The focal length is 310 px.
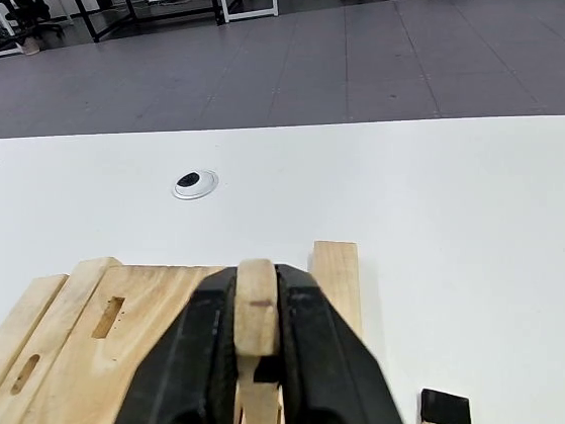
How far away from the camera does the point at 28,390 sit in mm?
184

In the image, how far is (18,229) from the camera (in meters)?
0.360

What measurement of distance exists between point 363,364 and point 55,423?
0.694ft

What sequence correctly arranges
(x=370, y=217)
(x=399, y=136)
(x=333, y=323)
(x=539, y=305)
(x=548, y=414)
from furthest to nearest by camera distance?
(x=399, y=136)
(x=370, y=217)
(x=539, y=305)
(x=548, y=414)
(x=333, y=323)

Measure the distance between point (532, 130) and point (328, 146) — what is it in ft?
0.717

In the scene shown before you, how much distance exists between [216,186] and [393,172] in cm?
20.0

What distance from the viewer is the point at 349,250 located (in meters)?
0.260

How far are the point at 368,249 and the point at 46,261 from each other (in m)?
0.333

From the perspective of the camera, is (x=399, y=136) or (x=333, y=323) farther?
(x=399, y=136)

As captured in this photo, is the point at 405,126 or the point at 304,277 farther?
the point at 405,126

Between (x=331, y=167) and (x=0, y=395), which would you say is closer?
(x=0, y=395)

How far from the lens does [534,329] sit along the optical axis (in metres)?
0.211

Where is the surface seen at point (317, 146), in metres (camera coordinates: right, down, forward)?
(0.044, -0.081, 0.397)

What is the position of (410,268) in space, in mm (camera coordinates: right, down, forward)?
(105, 47, 255)

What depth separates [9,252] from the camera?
0.332 meters

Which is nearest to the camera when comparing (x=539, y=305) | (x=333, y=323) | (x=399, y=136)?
(x=333, y=323)

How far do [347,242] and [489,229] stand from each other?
12.4 centimetres

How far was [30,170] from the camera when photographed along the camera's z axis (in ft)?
1.491

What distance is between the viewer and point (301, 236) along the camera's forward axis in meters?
0.296

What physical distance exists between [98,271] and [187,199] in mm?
126

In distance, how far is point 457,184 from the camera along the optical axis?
319 mm

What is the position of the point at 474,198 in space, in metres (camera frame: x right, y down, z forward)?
(0.181, -0.011, 0.303)

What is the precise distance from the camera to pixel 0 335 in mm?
224
